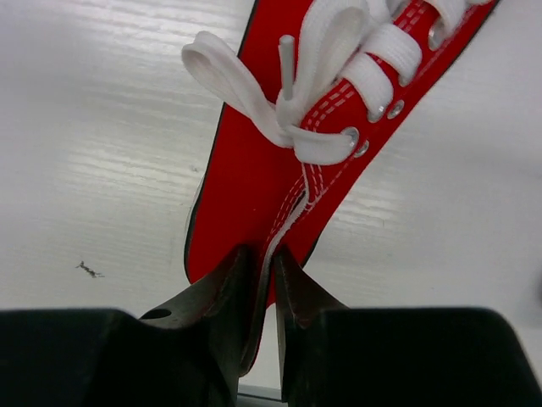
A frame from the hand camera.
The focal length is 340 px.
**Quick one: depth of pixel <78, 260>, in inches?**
7.7 in

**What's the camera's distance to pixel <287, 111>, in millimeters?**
112 mm

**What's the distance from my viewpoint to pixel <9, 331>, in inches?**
1.3 in

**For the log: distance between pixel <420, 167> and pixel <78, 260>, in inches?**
7.9 in

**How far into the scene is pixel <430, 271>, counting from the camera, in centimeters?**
19.4 cm

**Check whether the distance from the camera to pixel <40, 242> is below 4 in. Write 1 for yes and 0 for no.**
0

